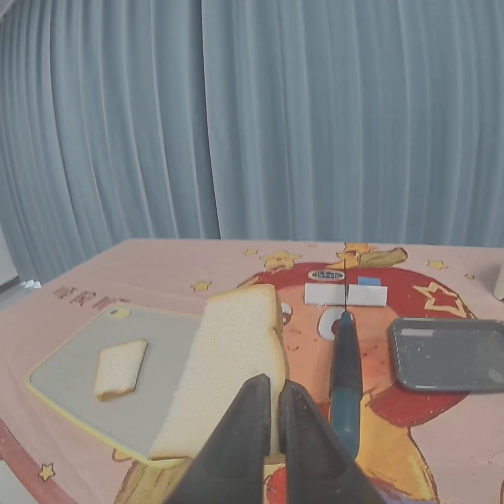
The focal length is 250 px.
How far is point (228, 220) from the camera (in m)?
1.15
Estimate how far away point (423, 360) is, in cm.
22.6
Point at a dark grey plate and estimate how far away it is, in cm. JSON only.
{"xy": [439, 355], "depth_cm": 23.0}
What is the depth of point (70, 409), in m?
0.19
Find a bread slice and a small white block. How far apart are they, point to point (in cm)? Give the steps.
Bread slice: pixel (118, 362), depth ≈ 24.4 cm
Small white block: pixel (317, 293), depth ≈ 35.3 cm
Difference in the image plane ≈ 24.9 cm
Depth difference = 35.3 - 24.4 = 10.9 cm
Total distance = √(difference in the image plane² + depth difference²) = √(24.9² + 10.9²) = 27.2 cm
